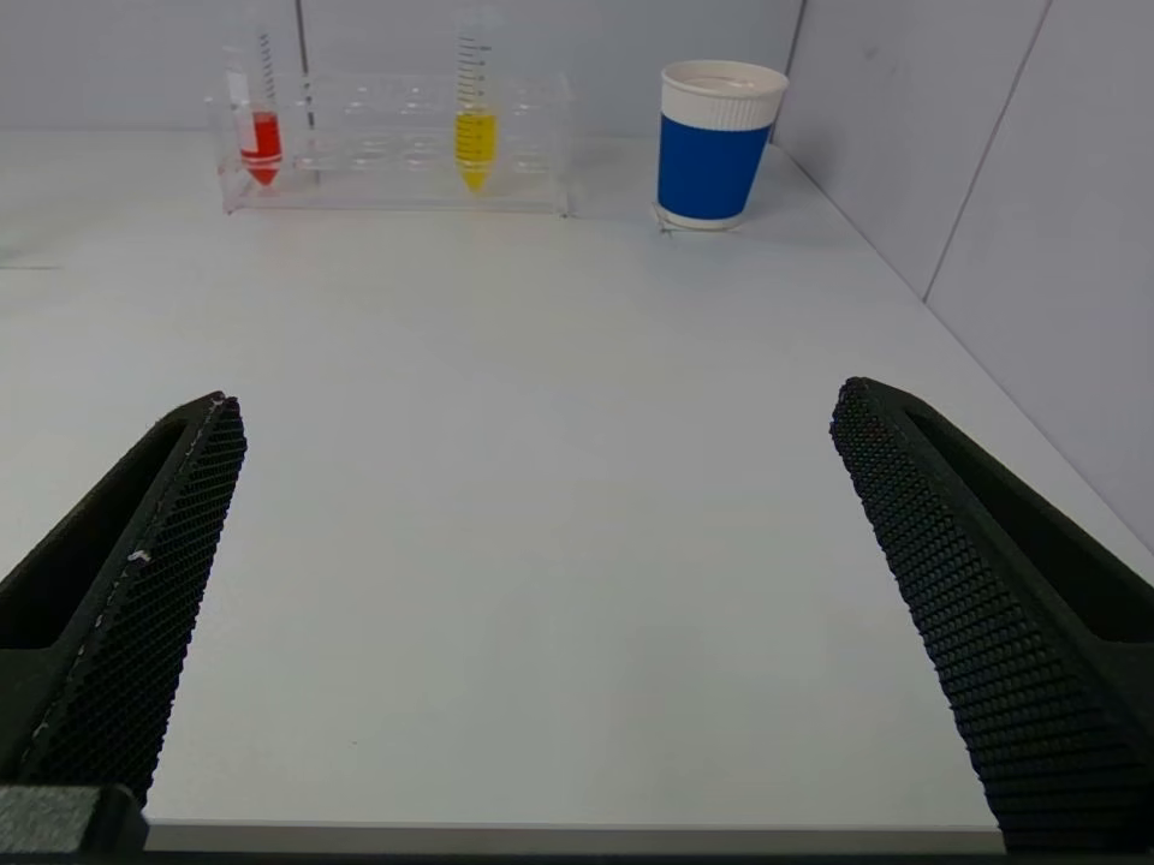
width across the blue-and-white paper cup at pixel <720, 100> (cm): 6.3
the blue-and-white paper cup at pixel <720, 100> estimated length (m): 0.110
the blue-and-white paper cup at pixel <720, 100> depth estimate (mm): 461
